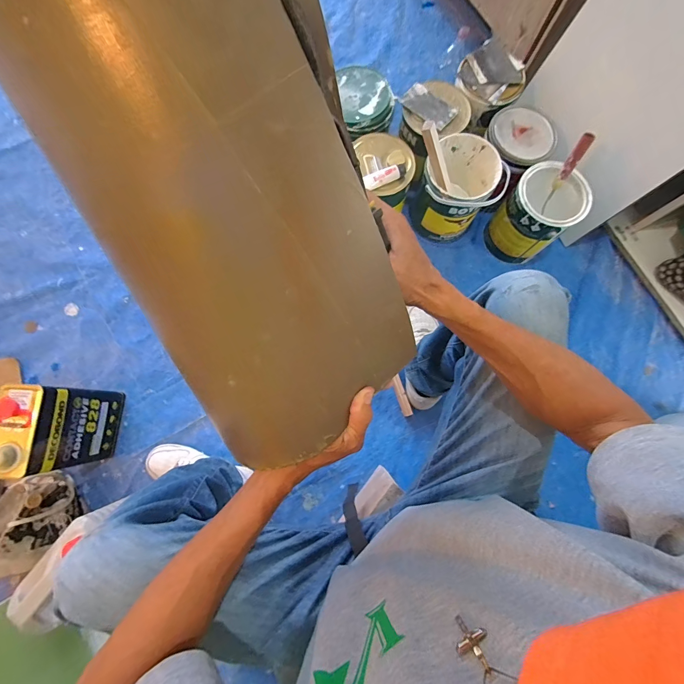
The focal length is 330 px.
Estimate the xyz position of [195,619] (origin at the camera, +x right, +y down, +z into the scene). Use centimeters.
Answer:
(-13.1, 24.8, 29.8)

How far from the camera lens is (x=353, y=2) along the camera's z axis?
1.16 meters

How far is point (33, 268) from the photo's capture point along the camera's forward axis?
94.5 centimetres

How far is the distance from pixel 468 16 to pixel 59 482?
70.05 inches

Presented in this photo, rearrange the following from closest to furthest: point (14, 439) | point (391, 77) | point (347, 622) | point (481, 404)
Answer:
point (347, 622)
point (481, 404)
point (14, 439)
point (391, 77)

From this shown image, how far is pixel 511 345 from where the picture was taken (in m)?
0.34

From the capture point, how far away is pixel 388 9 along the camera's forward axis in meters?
1.14

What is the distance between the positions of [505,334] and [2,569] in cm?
100.3

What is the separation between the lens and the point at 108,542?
343mm

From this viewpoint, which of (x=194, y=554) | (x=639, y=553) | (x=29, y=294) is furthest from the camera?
(x=29, y=294)

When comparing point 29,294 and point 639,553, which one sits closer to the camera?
point 639,553

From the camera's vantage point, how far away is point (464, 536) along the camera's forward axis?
0.994 ft

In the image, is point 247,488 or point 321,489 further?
point 321,489

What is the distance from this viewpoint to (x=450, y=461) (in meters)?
0.48

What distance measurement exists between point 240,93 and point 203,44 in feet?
0.10

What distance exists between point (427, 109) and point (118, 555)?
1004 mm

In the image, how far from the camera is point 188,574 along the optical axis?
0.31 m

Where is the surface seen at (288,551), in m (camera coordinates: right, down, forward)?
(-0.070, 0.277, 0.440)

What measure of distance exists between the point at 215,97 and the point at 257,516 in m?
0.35

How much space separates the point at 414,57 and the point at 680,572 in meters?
1.41

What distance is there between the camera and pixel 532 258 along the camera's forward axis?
36.93 inches

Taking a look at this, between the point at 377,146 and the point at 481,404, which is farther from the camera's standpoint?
the point at 377,146

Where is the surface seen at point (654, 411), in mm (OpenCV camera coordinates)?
(842, 187, 895)
